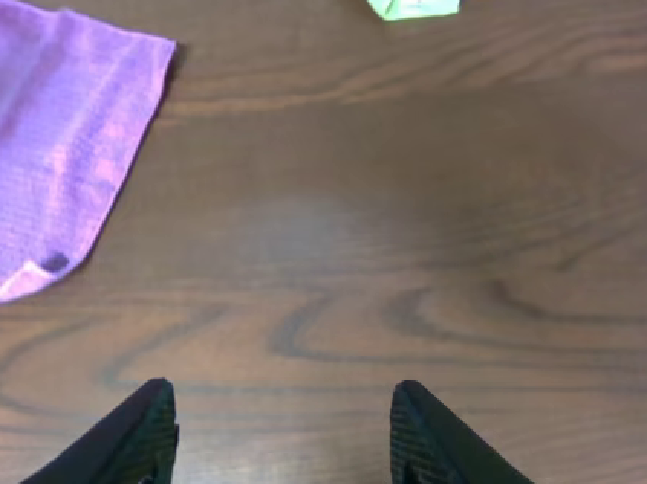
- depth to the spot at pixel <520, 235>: 407 millimetres
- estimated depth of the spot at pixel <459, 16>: 485 millimetres
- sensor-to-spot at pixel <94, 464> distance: 62 millimetres
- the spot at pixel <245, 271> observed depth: 399 millimetres
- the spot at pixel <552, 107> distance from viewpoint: 448 millimetres
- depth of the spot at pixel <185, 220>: 415 millimetres
